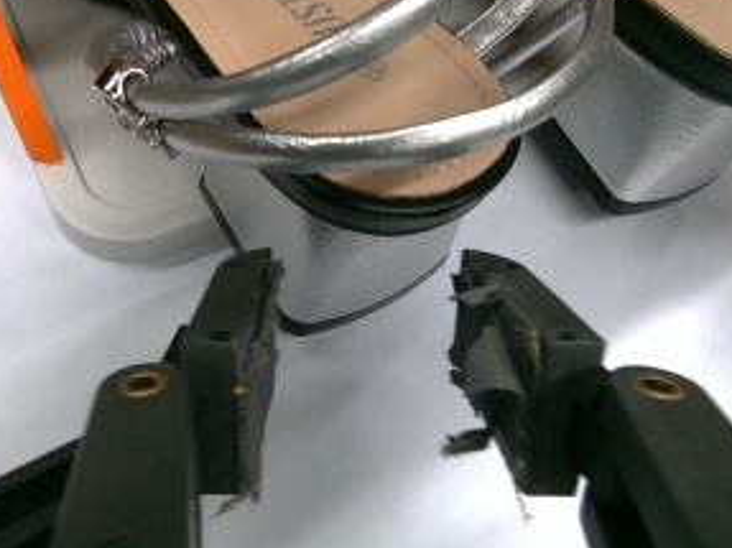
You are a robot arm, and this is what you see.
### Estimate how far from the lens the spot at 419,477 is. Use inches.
5.4

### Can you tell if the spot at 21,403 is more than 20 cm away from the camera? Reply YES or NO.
NO.

